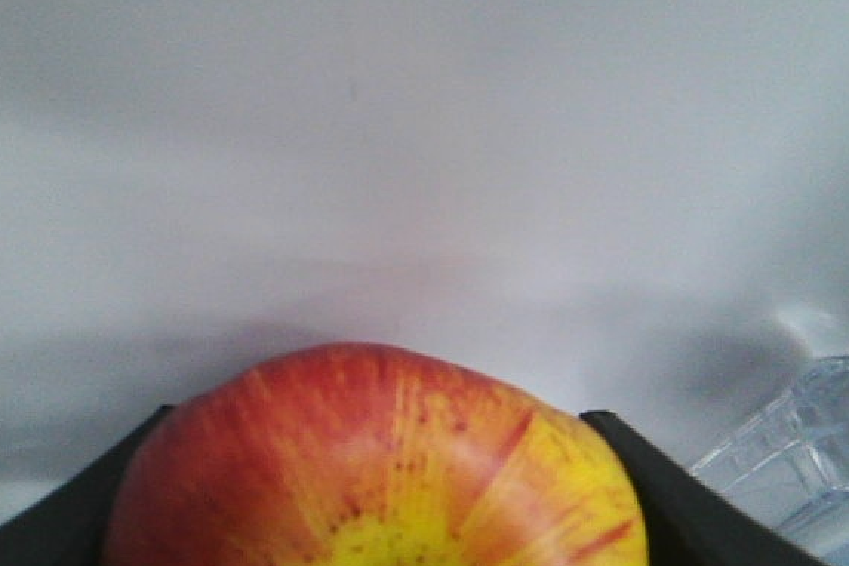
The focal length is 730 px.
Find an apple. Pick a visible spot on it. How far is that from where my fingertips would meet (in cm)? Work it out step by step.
Where the fingertips would meet: pixel (389, 459), depth: about 12.0 cm
Apple: pixel (357, 501), depth: about 8.4 cm
Forward = object depth - fingertip depth = 8.4 - 12.0 = -3.6 cm
Right of the fingertips: about -0.4 cm
Down from the fingertips: about -0.4 cm
Distance = sqrt(forward^2 + right^2 + down^2) = sqrt((-3.6)^2 + (-0.4)^2 + (-0.4)^2) = 3.6 cm
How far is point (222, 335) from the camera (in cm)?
13.1
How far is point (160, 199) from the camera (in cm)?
10.8
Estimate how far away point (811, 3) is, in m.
0.110
